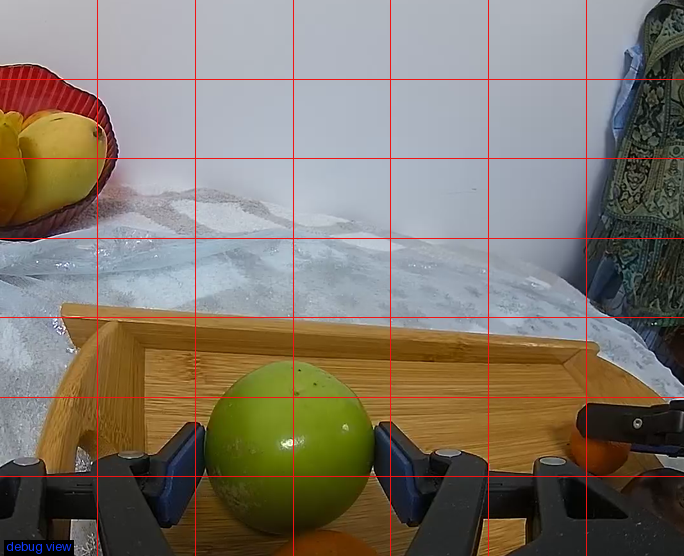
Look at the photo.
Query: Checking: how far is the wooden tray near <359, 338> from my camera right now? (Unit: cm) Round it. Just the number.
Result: 26
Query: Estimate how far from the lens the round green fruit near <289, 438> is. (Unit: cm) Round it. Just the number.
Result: 12
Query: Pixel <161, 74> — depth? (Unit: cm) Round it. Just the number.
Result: 46
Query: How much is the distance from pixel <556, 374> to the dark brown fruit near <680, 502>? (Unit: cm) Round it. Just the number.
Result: 16
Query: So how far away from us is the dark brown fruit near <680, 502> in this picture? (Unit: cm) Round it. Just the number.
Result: 16
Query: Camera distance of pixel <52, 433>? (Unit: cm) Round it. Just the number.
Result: 12
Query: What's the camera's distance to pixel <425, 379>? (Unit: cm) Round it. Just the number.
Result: 27
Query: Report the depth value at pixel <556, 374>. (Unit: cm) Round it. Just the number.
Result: 32
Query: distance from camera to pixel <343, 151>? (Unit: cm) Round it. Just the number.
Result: 57
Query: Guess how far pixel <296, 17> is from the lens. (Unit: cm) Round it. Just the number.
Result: 47
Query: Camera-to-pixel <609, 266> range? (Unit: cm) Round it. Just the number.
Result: 66
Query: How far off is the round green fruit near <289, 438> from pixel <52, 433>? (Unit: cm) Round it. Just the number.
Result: 8
